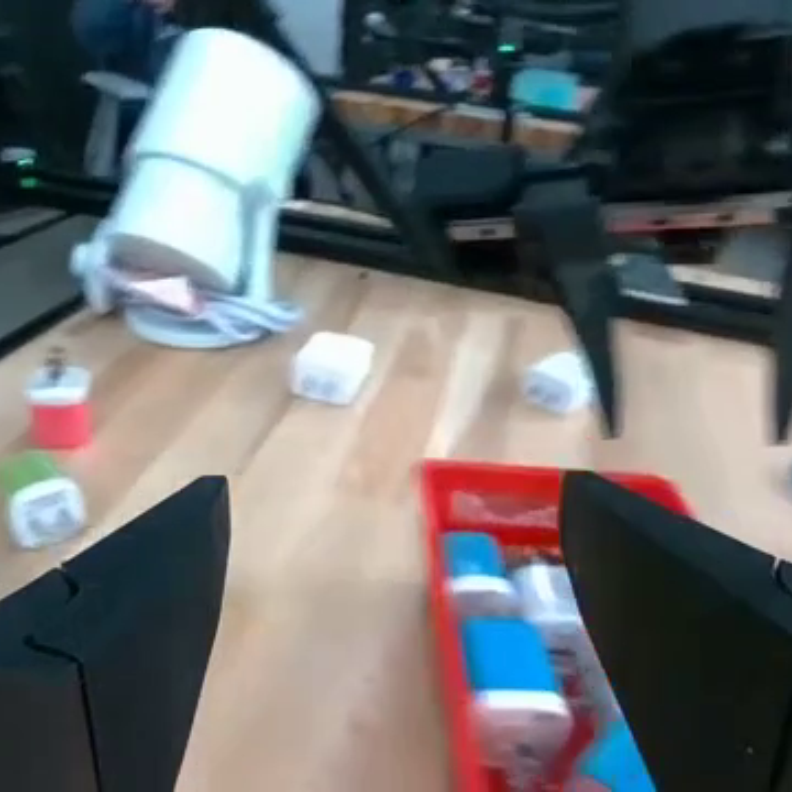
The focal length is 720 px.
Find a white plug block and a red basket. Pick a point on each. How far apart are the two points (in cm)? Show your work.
White plug block: at (331, 372), depth ~ 44.2 cm
Red basket: at (496, 498), depth ~ 31.2 cm
Gap across the image ~ 9.4 cm
Depth gap = 44.2 - 31.2 = 13.0 cm
Straight-line distance = sqrt(gap across the image**2 + depth gap**2) = sqrt(9.4**2 + 13.0**2) = 16.0 cm
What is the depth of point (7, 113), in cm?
72.4
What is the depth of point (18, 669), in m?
0.057
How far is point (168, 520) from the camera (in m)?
0.089
